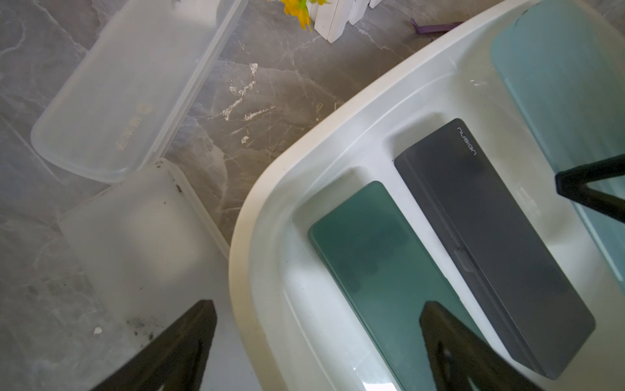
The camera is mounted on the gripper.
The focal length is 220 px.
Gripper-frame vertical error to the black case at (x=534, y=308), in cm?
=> 7.2 centimetres down
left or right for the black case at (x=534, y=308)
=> Right
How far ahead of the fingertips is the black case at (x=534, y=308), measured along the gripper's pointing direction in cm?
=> About 5.4 centimetres
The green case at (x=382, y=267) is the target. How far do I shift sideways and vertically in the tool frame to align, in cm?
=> 5.1 centimetres to the right, 3.4 centimetres down
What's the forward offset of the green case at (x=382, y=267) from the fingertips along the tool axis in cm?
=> About 5.8 centimetres
